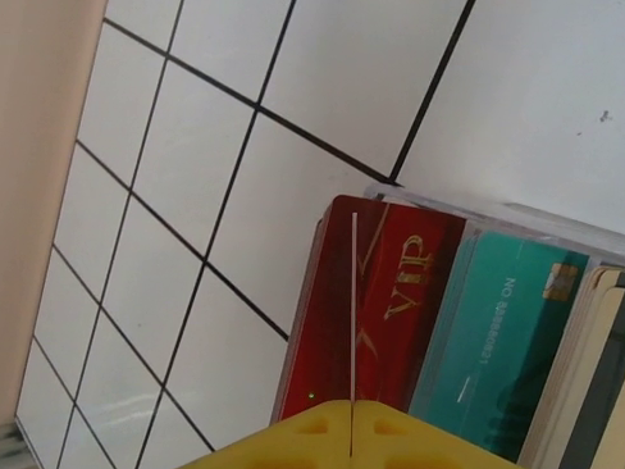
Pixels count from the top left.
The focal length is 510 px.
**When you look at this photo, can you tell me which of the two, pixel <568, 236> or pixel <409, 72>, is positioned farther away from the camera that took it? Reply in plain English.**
Of the two, pixel <568, 236> and pixel <409, 72>, the farther is pixel <409, 72>.

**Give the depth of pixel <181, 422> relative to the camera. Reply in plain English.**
Pixel <181, 422> sits 13.2 in from the camera.

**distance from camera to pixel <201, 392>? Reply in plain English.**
The picture puts pixel <201, 392> at a depth of 12.6 in.

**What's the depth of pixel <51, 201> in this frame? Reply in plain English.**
Along the camera's viewing axis, pixel <51, 201> is 18.1 in out.

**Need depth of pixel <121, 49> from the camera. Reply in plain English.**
Pixel <121, 49> has a depth from the camera of 15.1 in.

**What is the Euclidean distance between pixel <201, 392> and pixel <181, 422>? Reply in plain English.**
The distance separating pixel <201, 392> and pixel <181, 422> is roughly 1.3 in.

